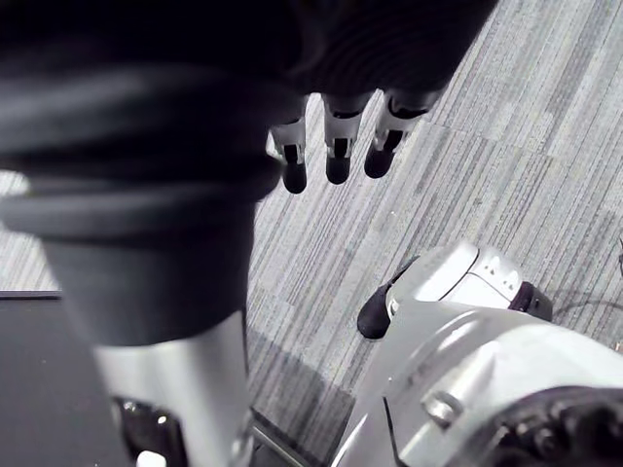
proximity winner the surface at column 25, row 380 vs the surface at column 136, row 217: The surface at column 136, row 217
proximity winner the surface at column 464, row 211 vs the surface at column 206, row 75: The surface at column 206, row 75
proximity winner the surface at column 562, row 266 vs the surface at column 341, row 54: The surface at column 341, row 54
